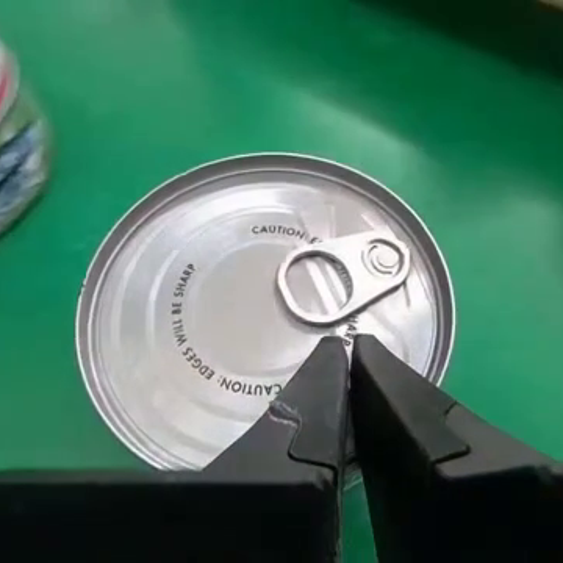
Would shoving the silvery pull-tab lid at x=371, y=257 rightward bring it closer to the middle of the picture?
1) no 2) yes
1)
Suppose the image is cut down the middle and the two halves trade places. Would the silvery pull-tab lid then sit in the left-hand half?
1) yes 2) no
1)
